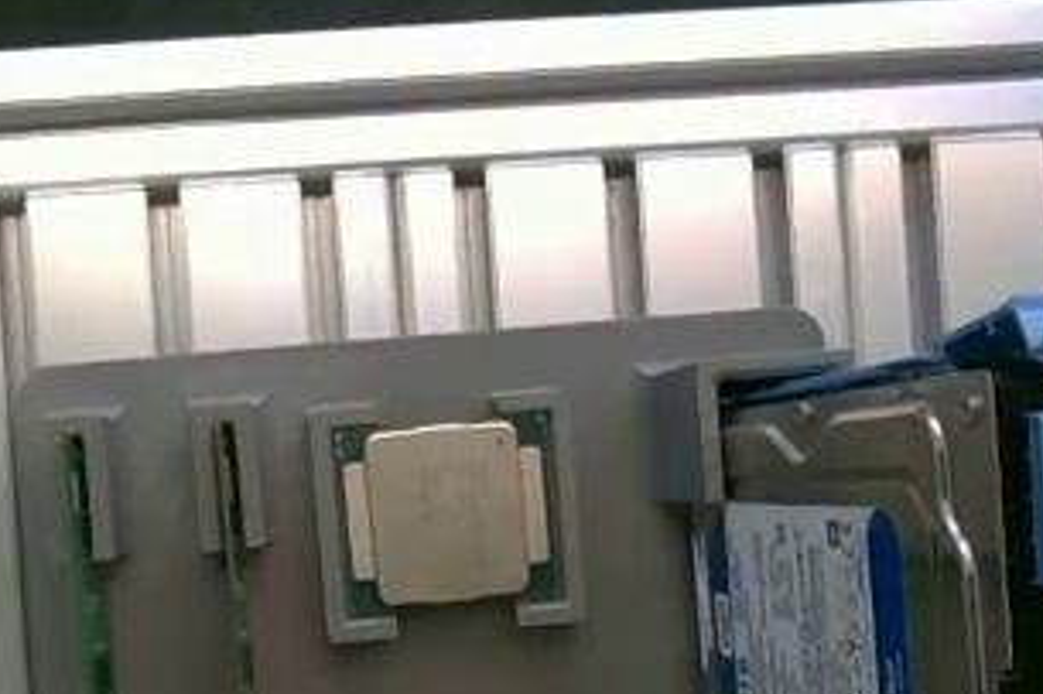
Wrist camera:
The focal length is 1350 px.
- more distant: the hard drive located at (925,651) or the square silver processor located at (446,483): square silver processor
